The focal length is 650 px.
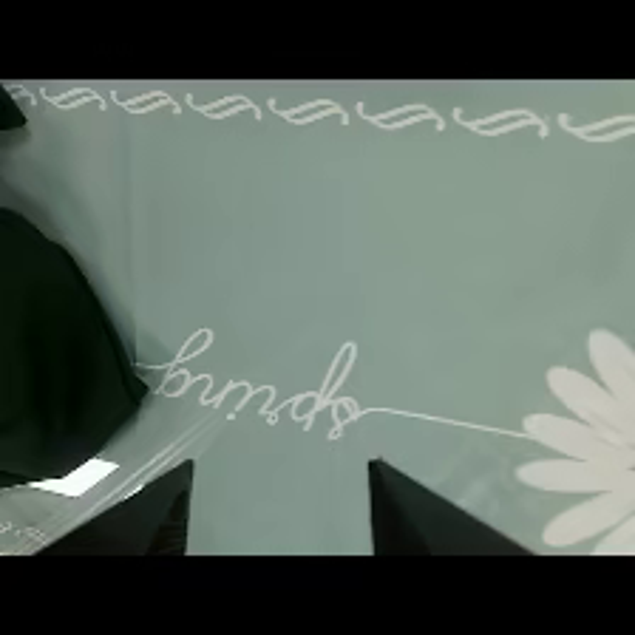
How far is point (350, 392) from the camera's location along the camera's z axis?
0.29 meters

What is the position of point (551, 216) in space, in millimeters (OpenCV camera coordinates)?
(100, -49, 237)

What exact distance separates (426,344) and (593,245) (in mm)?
72

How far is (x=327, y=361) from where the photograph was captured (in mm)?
286

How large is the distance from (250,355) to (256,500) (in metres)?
0.08

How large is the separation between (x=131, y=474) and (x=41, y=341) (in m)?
0.09

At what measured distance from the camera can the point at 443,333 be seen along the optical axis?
265 mm

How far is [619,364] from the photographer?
0.24 metres

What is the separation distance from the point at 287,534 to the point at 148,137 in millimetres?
197

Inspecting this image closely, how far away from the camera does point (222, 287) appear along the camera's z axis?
0.29 meters

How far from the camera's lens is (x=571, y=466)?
262 millimetres

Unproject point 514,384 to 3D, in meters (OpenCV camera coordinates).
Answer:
(0.096, 0.013, 0.261)

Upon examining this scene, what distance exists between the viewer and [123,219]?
296 millimetres

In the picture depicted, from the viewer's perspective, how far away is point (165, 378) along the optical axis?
31.7 cm

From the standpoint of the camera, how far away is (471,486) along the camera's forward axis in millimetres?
282

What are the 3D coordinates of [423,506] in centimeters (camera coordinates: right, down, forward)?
(3.6, 3.7, 15.8)

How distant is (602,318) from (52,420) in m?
0.25

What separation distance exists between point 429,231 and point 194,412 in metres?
0.14
